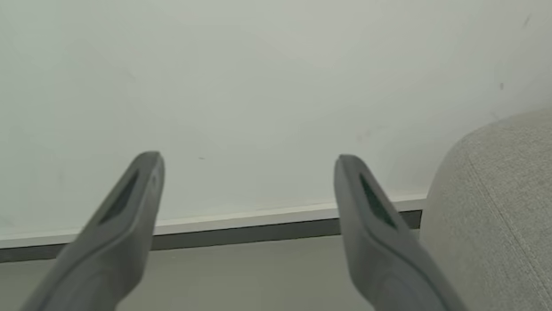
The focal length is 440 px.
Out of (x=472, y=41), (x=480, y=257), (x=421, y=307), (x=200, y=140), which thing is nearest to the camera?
(x=421, y=307)

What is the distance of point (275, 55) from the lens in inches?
25.58

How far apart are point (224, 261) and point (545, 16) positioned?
0.647 meters

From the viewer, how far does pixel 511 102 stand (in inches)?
26.16

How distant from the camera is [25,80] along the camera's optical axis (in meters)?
0.700

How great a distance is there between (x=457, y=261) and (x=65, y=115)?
64.3 centimetres

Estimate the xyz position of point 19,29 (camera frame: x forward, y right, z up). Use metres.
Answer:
(0.654, -0.404, 0.197)

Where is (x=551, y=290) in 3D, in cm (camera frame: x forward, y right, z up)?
(27.8, 17.1, -8.4)

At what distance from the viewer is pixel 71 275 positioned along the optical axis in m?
0.074

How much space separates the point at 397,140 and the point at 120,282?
67.1 centimetres

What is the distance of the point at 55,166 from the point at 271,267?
440mm

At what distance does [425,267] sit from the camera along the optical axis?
0.079 meters

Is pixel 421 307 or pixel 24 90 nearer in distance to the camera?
pixel 421 307

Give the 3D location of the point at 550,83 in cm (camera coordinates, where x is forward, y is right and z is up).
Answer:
(64.5, 40.0, 10.5)

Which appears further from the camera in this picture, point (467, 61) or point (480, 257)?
point (467, 61)

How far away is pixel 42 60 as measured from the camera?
0.677 meters

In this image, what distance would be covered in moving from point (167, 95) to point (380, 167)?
0.372 meters

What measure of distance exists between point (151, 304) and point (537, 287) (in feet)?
2.117

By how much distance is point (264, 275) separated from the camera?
30.61 inches

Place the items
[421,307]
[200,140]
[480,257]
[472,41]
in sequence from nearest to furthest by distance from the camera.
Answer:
[421,307] → [480,257] → [472,41] → [200,140]

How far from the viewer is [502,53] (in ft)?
2.054

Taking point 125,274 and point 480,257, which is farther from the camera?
point 480,257

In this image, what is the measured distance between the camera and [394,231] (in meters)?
0.087
